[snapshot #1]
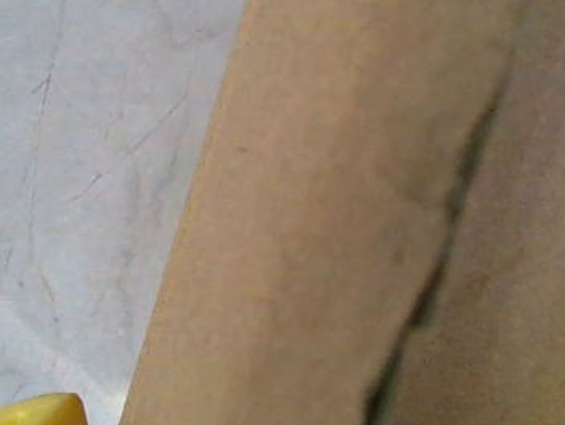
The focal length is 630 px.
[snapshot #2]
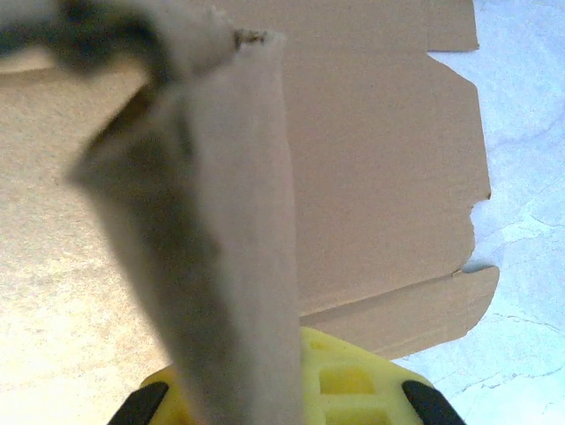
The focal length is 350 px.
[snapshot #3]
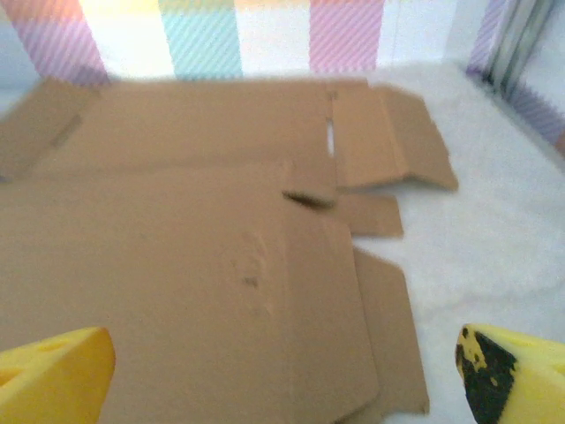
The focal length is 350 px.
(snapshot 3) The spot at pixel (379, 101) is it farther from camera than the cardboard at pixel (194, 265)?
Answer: Yes.
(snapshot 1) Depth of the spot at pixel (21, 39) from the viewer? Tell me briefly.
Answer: Looks like 23.0 cm.
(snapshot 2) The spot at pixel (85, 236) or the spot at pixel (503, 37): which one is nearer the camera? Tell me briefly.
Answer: The spot at pixel (85, 236).
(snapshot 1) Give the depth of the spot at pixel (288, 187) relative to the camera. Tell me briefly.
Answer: Estimated at 7.2 cm.
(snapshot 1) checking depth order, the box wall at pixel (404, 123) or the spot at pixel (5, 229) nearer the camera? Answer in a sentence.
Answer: The nearer one is the box wall at pixel (404, 123).
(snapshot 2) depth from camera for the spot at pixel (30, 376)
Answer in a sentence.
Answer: It's roughly 16.8 cm from the lens.
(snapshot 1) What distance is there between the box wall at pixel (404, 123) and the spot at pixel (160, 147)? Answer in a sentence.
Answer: My estimate is 17.8 cm.
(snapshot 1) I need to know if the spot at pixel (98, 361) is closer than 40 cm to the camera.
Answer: Yes.
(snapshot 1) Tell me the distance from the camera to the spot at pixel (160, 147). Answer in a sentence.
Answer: That's 23.5 cm.
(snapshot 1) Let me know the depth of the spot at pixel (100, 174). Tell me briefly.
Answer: 23.5 cm.
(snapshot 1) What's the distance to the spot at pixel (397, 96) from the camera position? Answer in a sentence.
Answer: It's roughly 6.8 cm from the lens.
